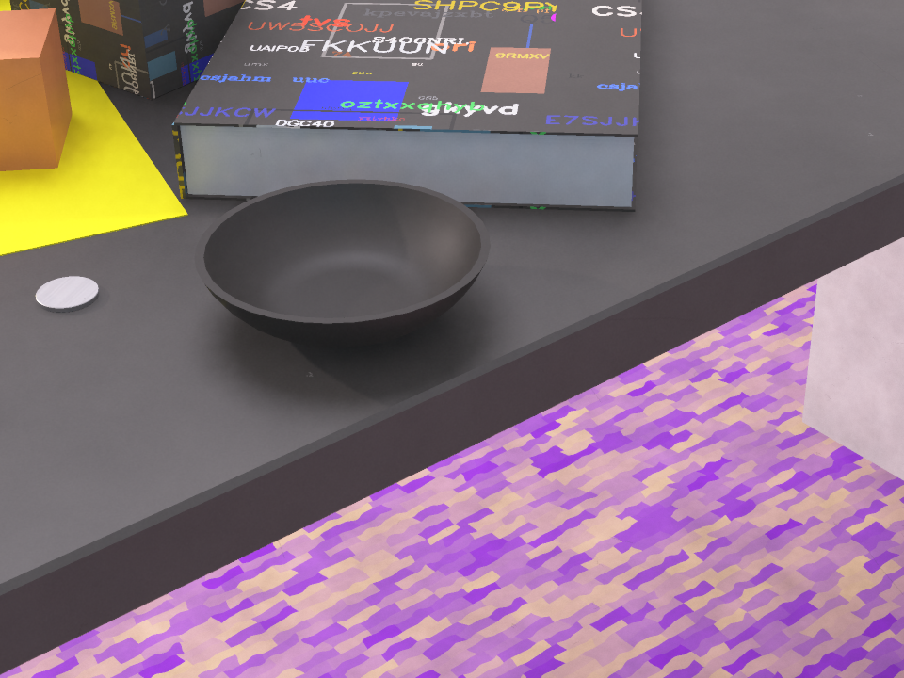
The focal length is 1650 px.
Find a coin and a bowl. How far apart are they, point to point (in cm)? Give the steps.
Coin: at (67, 294), depth ≈ 56.2 cm
Bowl: at (343, 260), depth ≈ 57.2 cm
Gap in the image plane ≈ 9.4 cm
Depth gap = 57.2 − 56.2 = 1.0 cm
Distance = √(gap in the image plane² + depth gap²) = √(9.4² + 1.0²) = 9.5 cm
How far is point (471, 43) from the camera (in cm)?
66.6
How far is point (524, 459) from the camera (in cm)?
164.7
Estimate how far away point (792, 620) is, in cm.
143.9
